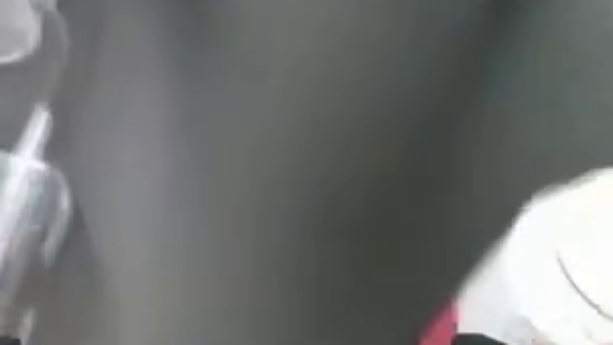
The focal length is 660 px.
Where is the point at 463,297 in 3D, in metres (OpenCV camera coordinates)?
(0.056, 0.046, 0.251)

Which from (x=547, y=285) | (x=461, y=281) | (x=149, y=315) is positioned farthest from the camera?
(x=461, y=281)

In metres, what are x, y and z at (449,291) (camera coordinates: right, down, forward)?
(0.065, 0.056, 0.320)

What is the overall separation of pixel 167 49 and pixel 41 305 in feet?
0.547

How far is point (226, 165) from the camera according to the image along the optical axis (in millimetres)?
340

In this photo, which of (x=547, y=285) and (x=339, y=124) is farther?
(x=339, y=124)

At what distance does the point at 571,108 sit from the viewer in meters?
0.399

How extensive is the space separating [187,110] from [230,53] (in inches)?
1.86

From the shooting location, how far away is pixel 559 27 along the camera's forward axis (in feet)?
1.431

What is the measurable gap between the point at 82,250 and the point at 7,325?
0.164ft

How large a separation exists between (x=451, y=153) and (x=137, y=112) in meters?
0.166

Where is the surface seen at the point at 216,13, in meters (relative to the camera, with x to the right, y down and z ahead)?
(-0.055, -0.093, 0.399)

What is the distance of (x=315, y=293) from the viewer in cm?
30.8

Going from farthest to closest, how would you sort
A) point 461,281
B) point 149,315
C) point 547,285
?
point 461,281
point 149,315
point 547,285

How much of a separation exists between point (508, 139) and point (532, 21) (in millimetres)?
97

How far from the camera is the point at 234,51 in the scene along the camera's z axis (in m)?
0.384

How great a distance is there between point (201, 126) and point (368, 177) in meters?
0.090

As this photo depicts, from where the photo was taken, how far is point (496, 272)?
22.1 centimetres

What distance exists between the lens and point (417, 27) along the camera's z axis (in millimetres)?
417

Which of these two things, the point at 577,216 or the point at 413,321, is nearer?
the point at 577,216

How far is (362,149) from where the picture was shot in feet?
1.178

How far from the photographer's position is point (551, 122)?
389 millimetres

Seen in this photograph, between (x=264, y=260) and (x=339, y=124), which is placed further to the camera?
(x=339, y=124)
